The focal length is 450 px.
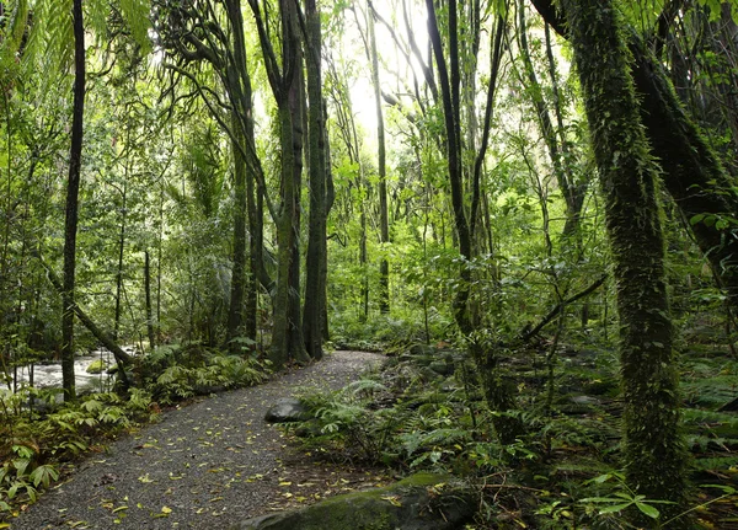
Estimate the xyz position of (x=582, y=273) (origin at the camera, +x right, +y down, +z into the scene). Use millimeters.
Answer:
(1296, 52, 2721)

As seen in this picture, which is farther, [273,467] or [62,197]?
[62,197]

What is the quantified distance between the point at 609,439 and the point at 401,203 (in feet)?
64.9

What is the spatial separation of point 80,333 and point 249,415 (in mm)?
2967

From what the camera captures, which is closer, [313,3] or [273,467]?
[273,467]

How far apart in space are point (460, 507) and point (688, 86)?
10.7 feet

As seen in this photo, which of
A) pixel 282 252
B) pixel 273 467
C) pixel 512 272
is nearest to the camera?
pixel 512 272

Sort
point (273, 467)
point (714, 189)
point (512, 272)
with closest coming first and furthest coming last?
1. point (714, 189)
2. point (512, 272)
3. point (273, 467)

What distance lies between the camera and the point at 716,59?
3461 mm

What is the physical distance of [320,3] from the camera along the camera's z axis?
12.5 m

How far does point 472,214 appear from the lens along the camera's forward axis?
4.07 metres

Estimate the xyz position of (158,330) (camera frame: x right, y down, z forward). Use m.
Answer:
(-4.36, 1.35, 9.25)

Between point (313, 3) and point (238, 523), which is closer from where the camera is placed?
point (238, 523)

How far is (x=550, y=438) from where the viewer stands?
9.98 ft

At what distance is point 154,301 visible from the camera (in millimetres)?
9891

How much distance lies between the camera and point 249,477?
3.96 m

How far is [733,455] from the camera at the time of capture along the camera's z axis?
2.52 metres

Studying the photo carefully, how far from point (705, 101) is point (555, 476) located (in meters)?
4.16

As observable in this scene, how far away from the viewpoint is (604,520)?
1.75 metres

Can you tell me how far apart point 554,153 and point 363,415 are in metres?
5.16

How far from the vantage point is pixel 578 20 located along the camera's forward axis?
1.96 metres

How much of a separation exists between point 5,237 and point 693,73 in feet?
22.0

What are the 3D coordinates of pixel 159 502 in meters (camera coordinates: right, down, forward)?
(-1.65, 1.86, 3.52)
